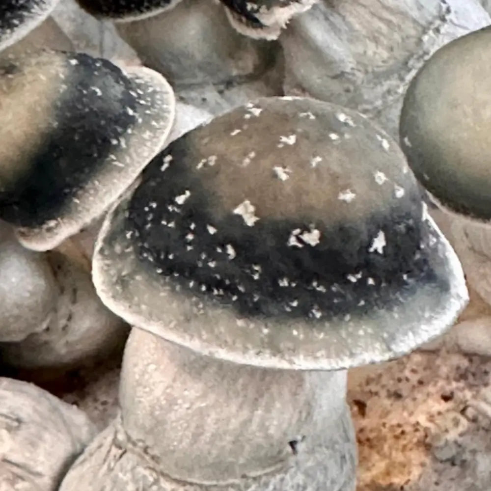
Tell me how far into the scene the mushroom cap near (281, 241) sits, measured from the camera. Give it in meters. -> It's about 0.137 m away.
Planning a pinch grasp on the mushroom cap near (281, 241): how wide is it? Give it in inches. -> That'd be about 1.6 in.
